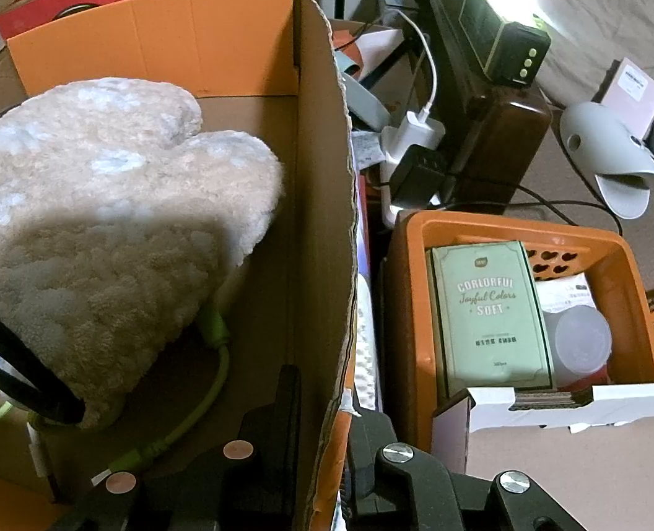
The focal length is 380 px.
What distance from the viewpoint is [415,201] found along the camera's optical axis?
0.432 m

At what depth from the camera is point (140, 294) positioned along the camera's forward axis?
4.65 inches

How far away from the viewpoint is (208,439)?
14.4 centimetres

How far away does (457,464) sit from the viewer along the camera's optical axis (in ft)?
0.522

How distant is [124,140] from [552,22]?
0.755 meters

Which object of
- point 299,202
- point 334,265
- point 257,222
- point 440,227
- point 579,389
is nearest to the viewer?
point 334,265

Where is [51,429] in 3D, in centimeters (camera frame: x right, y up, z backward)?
(-13.2, -7.8, -13.5)

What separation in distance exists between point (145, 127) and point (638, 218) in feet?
2.327

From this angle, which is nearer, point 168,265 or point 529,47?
point 168,265

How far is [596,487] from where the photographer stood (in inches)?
7.24

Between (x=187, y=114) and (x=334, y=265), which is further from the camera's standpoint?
(x=187, y=114)

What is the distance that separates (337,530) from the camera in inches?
5.05

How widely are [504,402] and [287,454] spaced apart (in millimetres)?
130

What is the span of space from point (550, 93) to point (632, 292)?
0.543 meters

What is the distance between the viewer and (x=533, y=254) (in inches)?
12.37

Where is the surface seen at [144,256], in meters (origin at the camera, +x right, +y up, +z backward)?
(-0.063, 0.003, -0.122)

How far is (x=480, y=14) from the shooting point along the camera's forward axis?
13.49 inches

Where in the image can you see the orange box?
[322, 215]
